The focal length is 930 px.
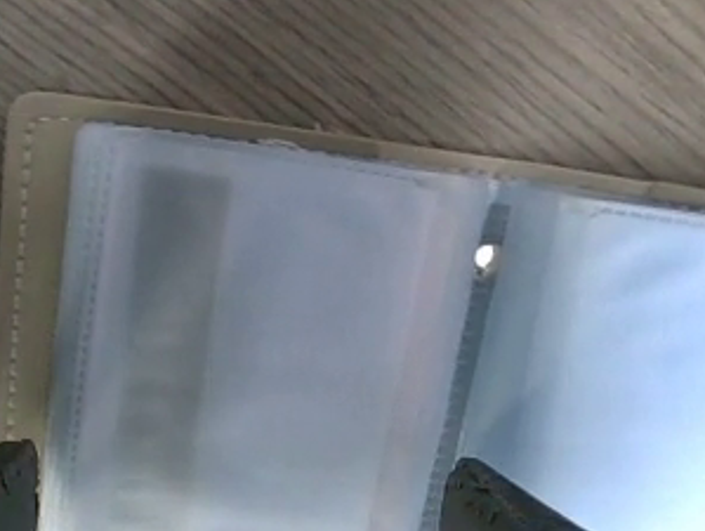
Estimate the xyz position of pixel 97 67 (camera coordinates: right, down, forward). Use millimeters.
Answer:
(-40, -31, 146)

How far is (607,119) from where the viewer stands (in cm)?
15.4

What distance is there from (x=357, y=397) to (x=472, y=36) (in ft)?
0.19

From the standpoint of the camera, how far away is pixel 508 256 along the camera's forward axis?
0.497ft

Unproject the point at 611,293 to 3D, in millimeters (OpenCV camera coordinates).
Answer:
(39, 5, 146)

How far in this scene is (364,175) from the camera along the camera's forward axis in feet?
0.47

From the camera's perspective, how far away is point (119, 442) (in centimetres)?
14.6

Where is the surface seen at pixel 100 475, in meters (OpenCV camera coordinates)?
(-0.042, 0.035, 0.147)

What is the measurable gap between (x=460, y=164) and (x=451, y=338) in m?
0.03

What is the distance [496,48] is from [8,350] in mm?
94

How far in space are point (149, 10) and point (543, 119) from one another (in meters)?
0.06

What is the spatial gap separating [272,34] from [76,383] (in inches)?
2.49

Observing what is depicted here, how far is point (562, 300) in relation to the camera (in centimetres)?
14.7

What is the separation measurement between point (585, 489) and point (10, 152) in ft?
0.35

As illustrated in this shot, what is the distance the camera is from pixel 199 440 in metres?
0.15

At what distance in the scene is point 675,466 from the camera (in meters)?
0.15

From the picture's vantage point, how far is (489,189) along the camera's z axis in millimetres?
152

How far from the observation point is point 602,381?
148mm
